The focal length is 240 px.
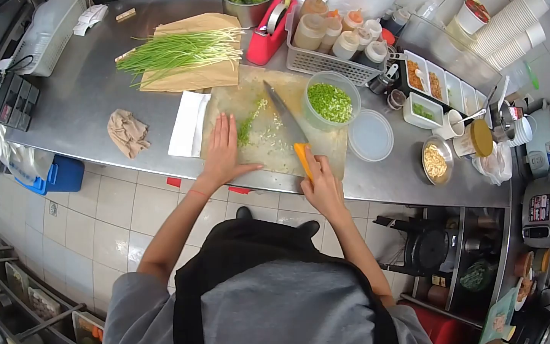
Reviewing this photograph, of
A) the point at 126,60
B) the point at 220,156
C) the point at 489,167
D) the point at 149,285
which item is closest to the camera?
the point at 149,285

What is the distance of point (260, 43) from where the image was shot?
1.651ft

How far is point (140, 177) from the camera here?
1.33 metres

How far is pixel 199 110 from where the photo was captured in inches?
19.96

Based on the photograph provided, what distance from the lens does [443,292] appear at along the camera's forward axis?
1117 mm

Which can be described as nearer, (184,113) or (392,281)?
(184,113)

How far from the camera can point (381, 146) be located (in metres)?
0.58

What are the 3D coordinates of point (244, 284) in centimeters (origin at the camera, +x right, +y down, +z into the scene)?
(-3.1, 11.6, 22.0)

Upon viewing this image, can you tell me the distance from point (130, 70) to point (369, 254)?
760mm

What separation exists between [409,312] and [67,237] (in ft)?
6.86

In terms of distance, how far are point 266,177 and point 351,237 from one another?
0.755 feet

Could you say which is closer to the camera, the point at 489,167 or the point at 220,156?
the point at 220,156

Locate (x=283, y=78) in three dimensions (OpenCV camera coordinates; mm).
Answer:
(21, -239, 566)

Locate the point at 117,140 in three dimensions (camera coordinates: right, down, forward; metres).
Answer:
(-0.400, -0.074, 0.493)

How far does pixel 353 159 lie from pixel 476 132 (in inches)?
17.65

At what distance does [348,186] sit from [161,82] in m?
0.55

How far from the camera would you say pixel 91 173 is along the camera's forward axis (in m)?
1.28

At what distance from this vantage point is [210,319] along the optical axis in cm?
17.9

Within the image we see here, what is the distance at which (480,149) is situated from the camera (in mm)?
532

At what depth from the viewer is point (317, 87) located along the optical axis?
556 millimetres

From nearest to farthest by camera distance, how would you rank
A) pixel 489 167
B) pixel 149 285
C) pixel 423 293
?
1. pixel 149 285
2. pixel 489 167
3. pixel 423 293

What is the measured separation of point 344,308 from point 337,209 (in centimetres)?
24.9

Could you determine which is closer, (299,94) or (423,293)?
(299,94)
